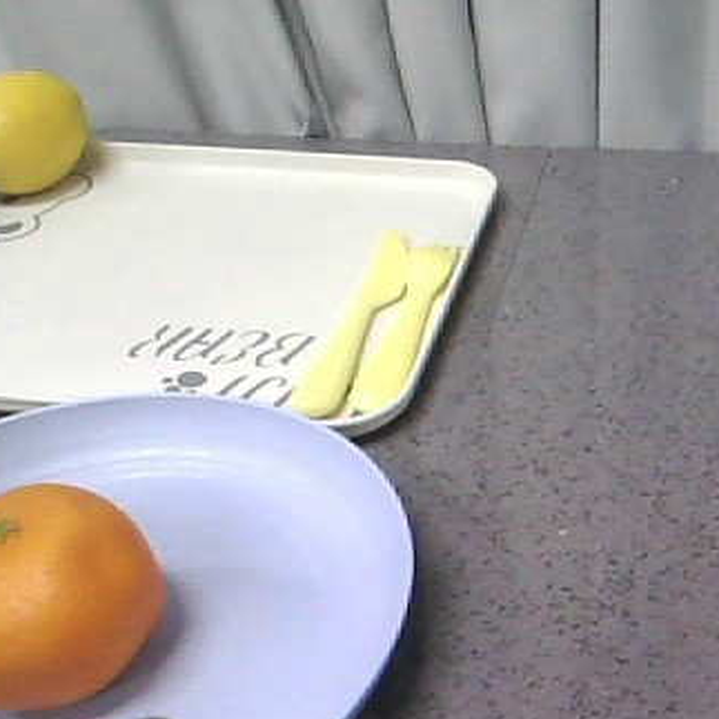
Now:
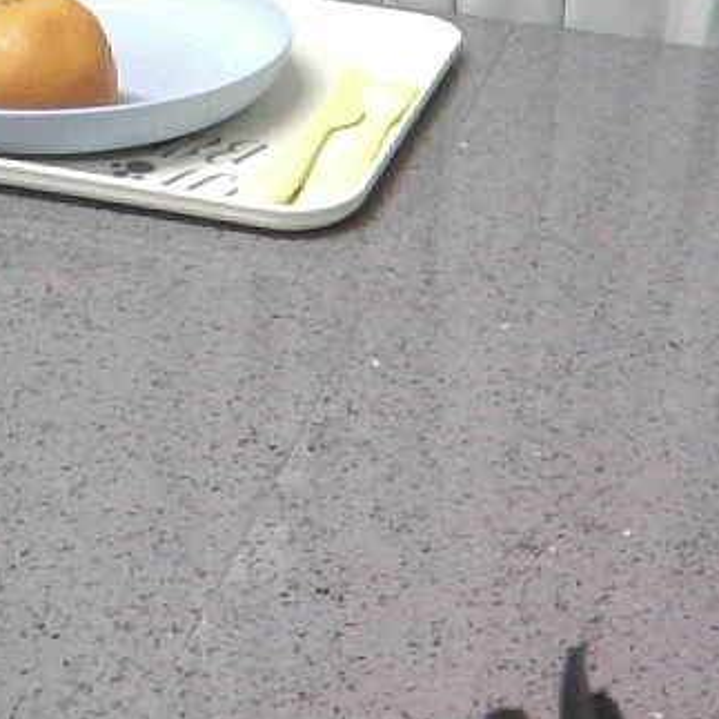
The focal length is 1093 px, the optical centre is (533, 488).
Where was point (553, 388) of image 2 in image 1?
[616, 606]
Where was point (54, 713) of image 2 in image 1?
out of view
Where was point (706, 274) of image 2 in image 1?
out of view
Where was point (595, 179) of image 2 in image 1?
[643, 334]
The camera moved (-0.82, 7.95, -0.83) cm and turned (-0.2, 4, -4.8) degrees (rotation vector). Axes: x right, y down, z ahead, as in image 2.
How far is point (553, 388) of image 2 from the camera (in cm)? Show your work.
Match in image 1: (616, 606)
Lens distortion: small
With the camera's turn undone = (616, 606) rotated by (0.2, -4, 4.8) degrees = (530, 605)
Shift in y = 605 - 388 = 217 px
Pixels from centre = 605 - 488 = 117 px
Depth = (focal length × move down - pixels from centre × move ahead) / shift = (1093 × 7.95 - 117 × (-0.83)) / 217 = (8689.35 - (-97.11)) / 217 = 8786.46 / 217 = 40.5 cm
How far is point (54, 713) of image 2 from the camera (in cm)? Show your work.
Match in image 1: out of view, so can't triangulate
Depth by eye ≈ 27.7 cm
